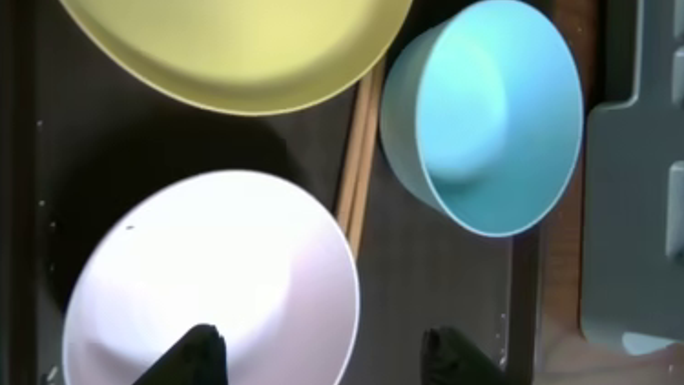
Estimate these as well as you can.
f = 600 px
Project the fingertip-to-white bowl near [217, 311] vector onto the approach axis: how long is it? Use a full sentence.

The remaining forward travel before the fingers are even with the white bowl near [217, 311] is 0.141 metres.

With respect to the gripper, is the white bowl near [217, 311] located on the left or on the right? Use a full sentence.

Relative to the end effector, the white bowl near [217, 311] falls on the left.

